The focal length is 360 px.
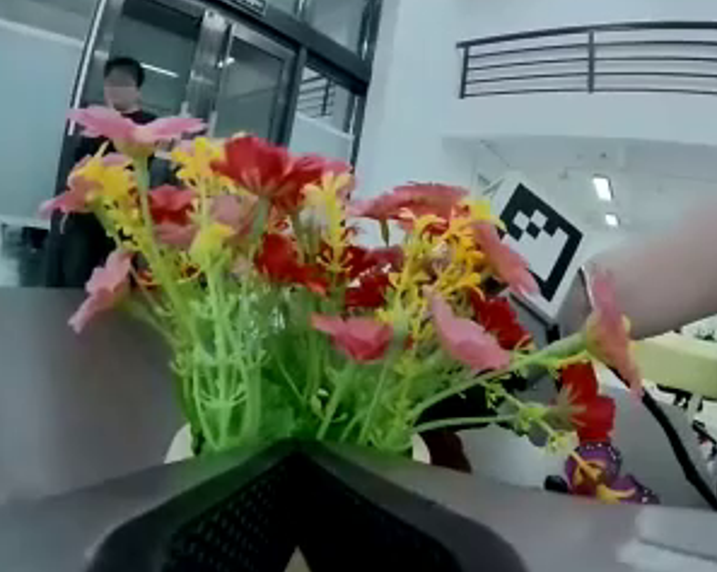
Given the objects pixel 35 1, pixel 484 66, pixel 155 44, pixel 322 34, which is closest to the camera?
pixel 35 1

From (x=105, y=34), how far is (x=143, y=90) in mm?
455

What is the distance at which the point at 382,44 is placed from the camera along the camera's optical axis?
10.864 ft

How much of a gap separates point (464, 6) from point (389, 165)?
104.81 inches

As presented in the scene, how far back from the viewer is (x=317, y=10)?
9.479ft

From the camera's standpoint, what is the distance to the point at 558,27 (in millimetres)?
3295

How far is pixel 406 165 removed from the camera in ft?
12.224

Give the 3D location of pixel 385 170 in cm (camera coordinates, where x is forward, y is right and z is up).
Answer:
(349.1, 27.8, 113.4)

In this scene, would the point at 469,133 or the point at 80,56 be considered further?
the point at 469,133

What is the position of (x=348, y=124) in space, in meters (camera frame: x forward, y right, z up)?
(3.494, -0.067, 1.639)

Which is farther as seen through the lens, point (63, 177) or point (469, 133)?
point (469, 133)

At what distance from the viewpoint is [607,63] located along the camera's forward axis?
3062mm

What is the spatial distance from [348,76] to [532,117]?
1.973 metres

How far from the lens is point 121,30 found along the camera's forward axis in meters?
1.743

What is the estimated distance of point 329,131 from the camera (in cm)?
328.1

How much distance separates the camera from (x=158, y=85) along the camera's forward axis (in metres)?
2.044

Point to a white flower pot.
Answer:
[182, 440]

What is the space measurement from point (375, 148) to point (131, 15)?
2.366 metres
